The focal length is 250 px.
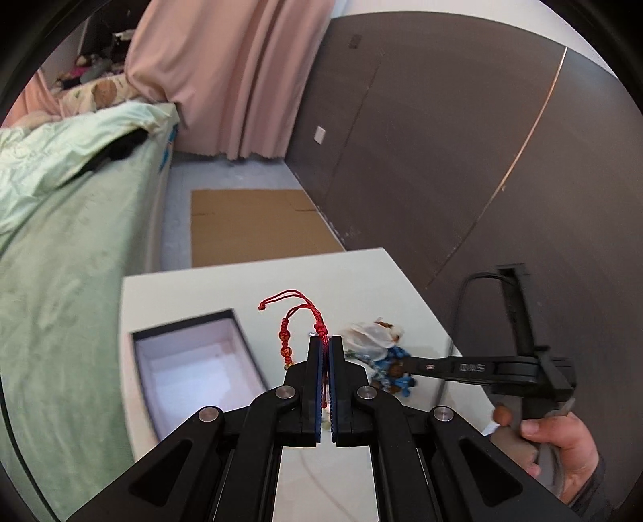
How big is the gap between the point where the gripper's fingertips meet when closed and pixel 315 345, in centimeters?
2.6

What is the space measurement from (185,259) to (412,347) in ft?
2.78

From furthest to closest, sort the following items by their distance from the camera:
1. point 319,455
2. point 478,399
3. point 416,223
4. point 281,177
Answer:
point 281,177 > point 416,223 > point 478,399 > point 319,455

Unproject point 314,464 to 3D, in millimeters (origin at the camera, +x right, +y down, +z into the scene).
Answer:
(-8, 176, 187)

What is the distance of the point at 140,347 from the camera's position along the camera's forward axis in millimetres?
172

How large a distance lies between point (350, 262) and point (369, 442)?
0.35 metres

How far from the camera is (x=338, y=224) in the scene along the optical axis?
3.872 feet

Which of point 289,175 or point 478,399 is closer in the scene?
point 478,399

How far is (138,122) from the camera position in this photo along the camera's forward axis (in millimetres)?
447

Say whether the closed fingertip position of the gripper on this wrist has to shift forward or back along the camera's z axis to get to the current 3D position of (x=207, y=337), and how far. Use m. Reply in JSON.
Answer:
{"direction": "forward", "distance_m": 0.093}

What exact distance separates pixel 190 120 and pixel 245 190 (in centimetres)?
58.3

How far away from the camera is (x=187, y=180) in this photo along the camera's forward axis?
1.19 m

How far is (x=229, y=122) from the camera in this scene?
1206mm

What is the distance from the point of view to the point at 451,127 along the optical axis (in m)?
0.58

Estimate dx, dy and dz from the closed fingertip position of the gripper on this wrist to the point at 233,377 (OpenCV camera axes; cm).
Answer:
(-9.0, 6.4, 9.3)

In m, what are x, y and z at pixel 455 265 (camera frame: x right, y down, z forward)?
(0.397, -0.042, 0.669)

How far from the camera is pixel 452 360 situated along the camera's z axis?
0.583 ft

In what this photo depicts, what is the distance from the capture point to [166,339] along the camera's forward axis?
190 mm

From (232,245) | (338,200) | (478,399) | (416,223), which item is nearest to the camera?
(478,399)

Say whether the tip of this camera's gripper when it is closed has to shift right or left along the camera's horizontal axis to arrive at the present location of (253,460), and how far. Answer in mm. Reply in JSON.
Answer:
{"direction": "left", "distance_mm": 17}

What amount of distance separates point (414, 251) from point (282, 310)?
636 mm

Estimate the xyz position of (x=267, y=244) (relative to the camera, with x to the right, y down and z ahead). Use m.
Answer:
(-0.239, -0.147, 1.026)

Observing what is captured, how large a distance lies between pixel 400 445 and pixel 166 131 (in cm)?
115.8

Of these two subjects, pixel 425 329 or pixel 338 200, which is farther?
pixel 338 200

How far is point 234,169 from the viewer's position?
1416mm

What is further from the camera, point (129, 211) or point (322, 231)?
point (322, 231)

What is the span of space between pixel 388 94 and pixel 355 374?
105.0 centimetres
